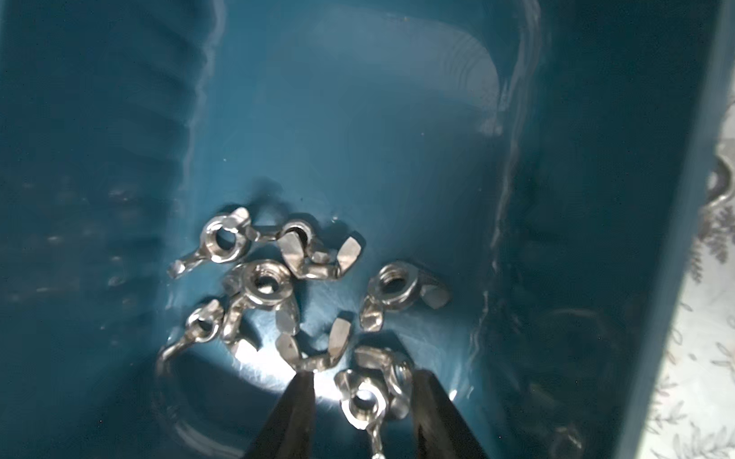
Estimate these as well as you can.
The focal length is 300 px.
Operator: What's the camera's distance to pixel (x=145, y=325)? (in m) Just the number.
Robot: 0.125
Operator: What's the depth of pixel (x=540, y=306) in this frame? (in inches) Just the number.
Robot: 4.1
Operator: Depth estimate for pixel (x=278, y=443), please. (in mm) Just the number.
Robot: 67
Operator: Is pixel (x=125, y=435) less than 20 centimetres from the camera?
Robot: Yes.
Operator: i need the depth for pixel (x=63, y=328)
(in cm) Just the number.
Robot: 9.5
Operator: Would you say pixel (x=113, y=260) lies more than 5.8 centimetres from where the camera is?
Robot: Yes.
